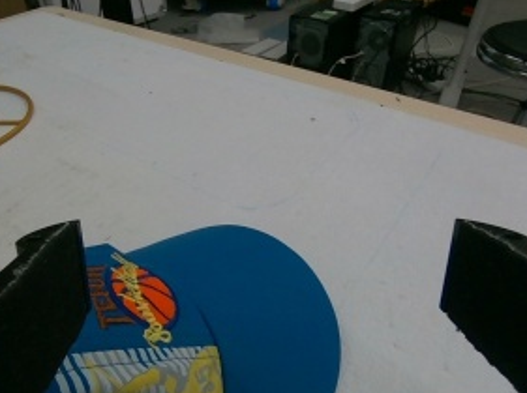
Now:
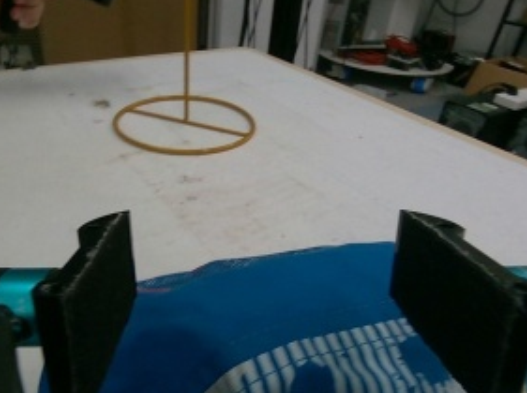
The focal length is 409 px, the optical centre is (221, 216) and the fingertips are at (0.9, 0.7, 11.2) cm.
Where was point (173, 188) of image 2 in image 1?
out of view
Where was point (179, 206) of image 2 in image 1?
out of view
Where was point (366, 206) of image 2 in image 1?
[142, 175]
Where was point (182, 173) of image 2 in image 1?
out of view
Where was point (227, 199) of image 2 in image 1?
out of view
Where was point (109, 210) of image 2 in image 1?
out of view
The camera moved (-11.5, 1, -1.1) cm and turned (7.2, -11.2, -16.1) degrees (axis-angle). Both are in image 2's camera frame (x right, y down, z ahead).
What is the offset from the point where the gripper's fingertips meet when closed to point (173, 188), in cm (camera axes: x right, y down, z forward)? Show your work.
Same point in image 1: out of view, so can't triangulate
Estimated depth ≈ 34.6 cm
Right of the camera = (x − centre x) × depth / focal length = (173 − 221) × 34.6 / 409 = -4.1 cm
Down from the camera = (y − centre y) × depth / focal length = (188 − 216) × 34.6 / 409 = -2.4 cm
From the fingertips = (right, down, depth) − fingertips = (-4.1, -2.4, 34.6) − (0.9, 0.7, 11.2) = (-5.0, -3.1, 23.4) cm
Is that point where the fingertips would close? no
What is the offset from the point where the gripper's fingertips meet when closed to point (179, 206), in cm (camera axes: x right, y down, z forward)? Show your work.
Same point in image 1: out of view, so can't triangulate
Estimated depth ≈ 32.4 cm
Right of the camera = (x − centre x) × depth / focal length = (179 − 221) × 32.4 / 409 = -3.3 cm
Down from the camera = (y − centre y) × depth / focal length = (206 − 216) × 32.4 / 409 = -0.8 cm
From the fingertips = (right, down, depth) − fingertips = (-3.3, -0.8, 32.4) − (0.9, 0.7, 11.2) = (-4.2, -1.5, 21.2) cm
Is that point where the fingertips would close? no
